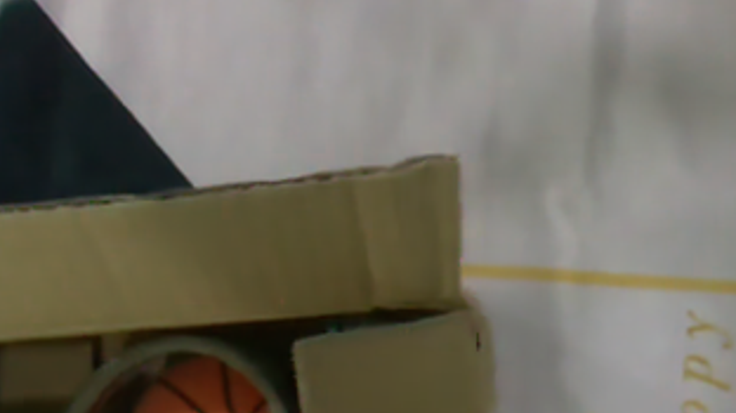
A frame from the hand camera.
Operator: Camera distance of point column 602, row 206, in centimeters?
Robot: I'd say 42.1 centimeters.
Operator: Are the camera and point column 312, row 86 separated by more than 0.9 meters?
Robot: no
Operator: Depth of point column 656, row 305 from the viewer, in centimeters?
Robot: Roughly 41.7 centimeters.
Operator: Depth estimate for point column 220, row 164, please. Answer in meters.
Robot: I'd say 0.435 meters.
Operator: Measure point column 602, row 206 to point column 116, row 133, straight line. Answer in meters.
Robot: Roughly 0.199 meters in a straight line.
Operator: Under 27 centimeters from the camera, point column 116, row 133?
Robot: no
